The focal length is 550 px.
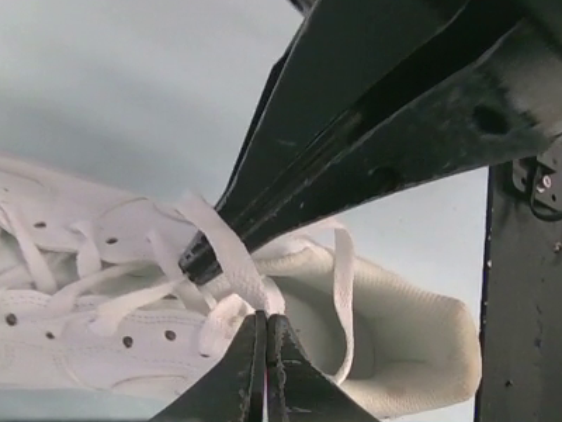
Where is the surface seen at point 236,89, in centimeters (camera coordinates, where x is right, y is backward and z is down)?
(-2.7, -33.8, -7.2)

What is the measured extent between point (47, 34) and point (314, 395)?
26.1cm

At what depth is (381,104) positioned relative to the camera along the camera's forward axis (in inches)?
4.74

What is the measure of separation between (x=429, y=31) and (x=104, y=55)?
0.238 metres

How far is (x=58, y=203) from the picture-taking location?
0.206 m

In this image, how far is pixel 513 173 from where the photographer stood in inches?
17.76

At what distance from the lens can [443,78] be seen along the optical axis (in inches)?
4.15

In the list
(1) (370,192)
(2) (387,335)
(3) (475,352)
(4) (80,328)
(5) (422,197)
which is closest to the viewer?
(1) (370,192)

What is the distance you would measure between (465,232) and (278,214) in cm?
30.2

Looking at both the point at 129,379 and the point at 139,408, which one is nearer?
the point at 129,379

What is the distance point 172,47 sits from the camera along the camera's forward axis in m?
0.321

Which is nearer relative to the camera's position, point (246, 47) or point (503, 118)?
point (503, 118)

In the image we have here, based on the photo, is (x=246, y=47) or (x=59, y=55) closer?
(x=59, y=55)

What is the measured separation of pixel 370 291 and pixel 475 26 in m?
0.159

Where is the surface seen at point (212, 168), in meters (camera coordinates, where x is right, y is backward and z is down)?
(-0.039, -0.316, -0.024)

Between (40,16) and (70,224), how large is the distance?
5.75 inches

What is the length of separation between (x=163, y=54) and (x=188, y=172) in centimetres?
6.9

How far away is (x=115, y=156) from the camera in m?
0.287

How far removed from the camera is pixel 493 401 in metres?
0.388

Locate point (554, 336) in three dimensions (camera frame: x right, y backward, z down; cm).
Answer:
(22.1, -43.7, 10.2)

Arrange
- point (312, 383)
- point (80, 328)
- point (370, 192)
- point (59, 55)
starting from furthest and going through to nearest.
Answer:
1. point (59, 55)
2. point (80, 328)
3. point (370, 192)
4. point (312, 383)

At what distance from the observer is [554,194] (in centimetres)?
47.0

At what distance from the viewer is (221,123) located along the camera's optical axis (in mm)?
326
